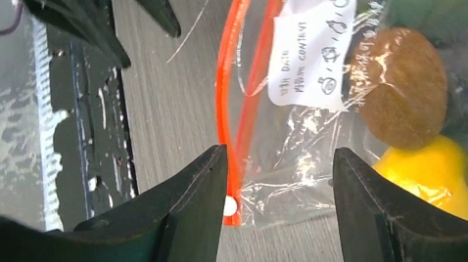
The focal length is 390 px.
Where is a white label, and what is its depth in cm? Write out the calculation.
Pixel: (312, 39)
Edge pixels: (273, 40), (347, 48)
Size in pixels = sqrt((347 - 273)^2 + (48 - 40)^2) = 74 px
Physical size: about 4.4 cm
Distance from the camera = focal length * physical size / size in pixels = 390 * 4.4 / 74 = 23.2 cm
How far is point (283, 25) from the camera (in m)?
0.232
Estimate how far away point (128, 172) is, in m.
0.392
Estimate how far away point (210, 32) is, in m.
0.388
